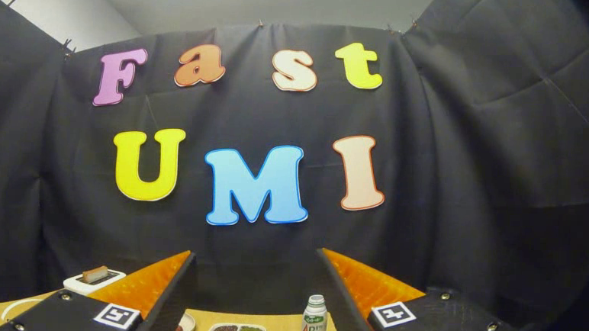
Q1. Pixel (417, 232) vs pixel (156, 20), which is nearer the lens? Tell me briefly.
A1. Pixel (417, 232) is closest.

Q2. Estimate the distance from the camera to pixel (111, 133). Roughly is fine. Tell me briefly.
A2. I'd say 30 inches.

Q3. From the viewpoint of this shot, is pixel (358, 181) under 20 inches away? Write 1 for yes and 0 for no.
A3. 0

Q4. Looking at this photo, what's the depth of pixel (133, 103)? Roughly is fine. Tell me briefly.
A4. Its depth is about 32 inches.

Q5. i need the depth for pixel (240, 268)
Roughly is fine. Tell me briefly.
A5. 30 inches or so.

Q6. What's the z-distance of pixel (180, 55) from the camera? Roughly is fine. Tell me briefly.
A6. That's 34 inches.

